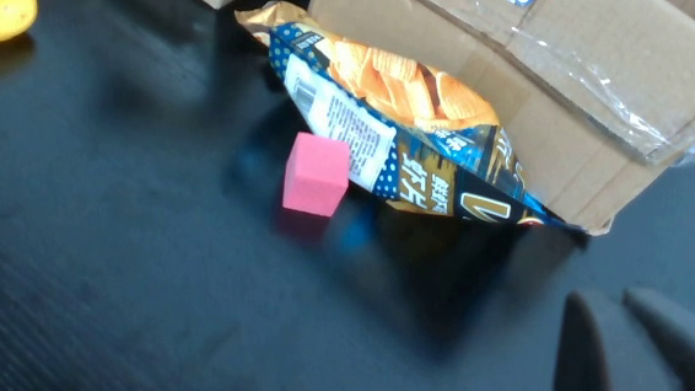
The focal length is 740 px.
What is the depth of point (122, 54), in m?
0.542
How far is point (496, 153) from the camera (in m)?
0.473
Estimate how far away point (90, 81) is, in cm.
51.6
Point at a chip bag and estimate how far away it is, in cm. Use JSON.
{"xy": [432, 151], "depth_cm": 46.5}
